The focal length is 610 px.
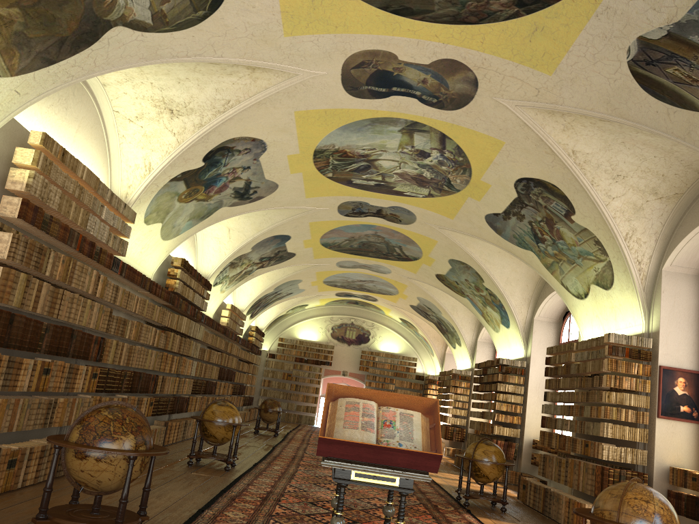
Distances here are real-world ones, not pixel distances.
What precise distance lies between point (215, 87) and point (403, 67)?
3.39 m

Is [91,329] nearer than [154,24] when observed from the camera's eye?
No

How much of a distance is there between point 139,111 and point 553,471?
11701mm

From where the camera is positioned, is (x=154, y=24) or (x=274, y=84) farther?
(x=274, y=84)

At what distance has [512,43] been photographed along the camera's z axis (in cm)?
910

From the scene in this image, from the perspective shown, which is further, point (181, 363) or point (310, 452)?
point (310, 452)

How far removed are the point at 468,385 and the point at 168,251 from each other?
16.3 m

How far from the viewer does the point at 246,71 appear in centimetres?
1046

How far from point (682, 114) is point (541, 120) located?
2605mm

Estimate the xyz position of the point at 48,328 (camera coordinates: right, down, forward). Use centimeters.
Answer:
(-457, 83, 919)

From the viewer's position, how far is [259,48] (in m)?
9.68

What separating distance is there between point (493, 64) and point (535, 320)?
38.8 ft

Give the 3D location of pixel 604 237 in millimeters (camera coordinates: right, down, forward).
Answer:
(5263, -750, 12494)

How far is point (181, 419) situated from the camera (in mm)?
17498

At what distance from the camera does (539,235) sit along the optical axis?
14.8m

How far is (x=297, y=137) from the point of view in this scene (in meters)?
13.2

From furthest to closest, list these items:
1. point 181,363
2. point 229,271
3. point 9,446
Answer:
point 229,271, point 181,363, point 9,446

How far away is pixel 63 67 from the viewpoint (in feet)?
26.5

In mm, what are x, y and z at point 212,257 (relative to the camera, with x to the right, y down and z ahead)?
(-4486, -542, 19836)

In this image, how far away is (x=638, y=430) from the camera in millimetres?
11484

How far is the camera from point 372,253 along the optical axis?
2370cm

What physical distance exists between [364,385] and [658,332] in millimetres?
26260

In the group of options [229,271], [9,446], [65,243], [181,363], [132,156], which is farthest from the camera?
[229,271]
